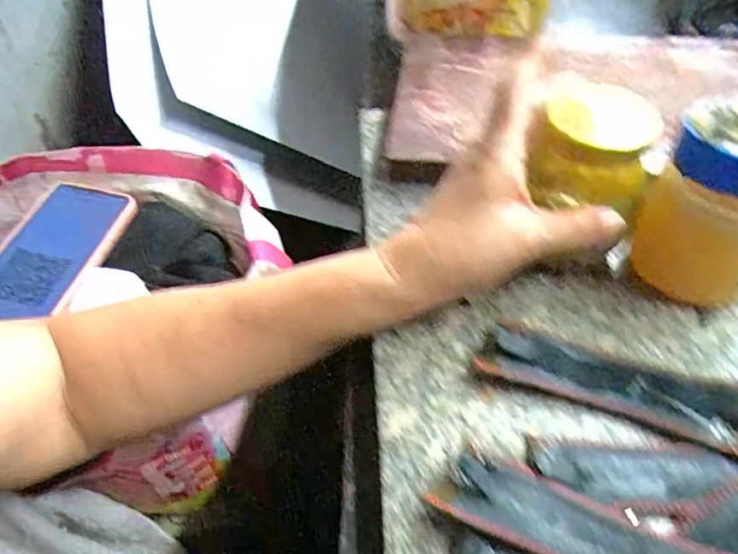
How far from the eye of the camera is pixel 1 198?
0.517 metres

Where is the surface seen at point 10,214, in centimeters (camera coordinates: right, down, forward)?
(-33.8, -5.9, 52.1)

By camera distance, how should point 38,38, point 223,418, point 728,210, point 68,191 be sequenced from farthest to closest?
point 38,38 > point 68,191 > point 223,418 > point 728,210

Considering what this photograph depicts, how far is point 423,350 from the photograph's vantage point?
0.325m

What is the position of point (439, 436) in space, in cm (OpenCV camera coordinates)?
(3.6, 8.3, 29.5)

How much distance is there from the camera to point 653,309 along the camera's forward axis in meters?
0.346

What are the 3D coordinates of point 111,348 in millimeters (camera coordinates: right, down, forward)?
(-146, 41, 313)

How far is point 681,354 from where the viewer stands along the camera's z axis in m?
0.330

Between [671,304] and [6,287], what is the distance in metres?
0.460

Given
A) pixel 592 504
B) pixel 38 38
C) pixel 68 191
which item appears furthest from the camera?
pixel 38 38

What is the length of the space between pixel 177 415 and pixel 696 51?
0.478 m

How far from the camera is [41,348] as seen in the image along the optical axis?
305 mm

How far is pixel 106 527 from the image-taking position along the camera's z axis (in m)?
0.462

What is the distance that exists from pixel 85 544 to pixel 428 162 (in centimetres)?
41.4

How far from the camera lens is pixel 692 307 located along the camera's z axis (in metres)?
0.343

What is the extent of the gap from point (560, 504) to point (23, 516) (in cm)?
37.9

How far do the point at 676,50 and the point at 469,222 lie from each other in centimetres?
31.2

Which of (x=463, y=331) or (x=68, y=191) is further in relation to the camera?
(x=68, y=191)

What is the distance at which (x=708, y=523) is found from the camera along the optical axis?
253 millimetres

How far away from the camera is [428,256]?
300mm

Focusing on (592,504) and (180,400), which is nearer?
(592,504)

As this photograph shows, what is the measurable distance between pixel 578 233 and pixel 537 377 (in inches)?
3.01

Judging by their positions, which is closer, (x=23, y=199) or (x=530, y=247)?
(x=530, y=247)
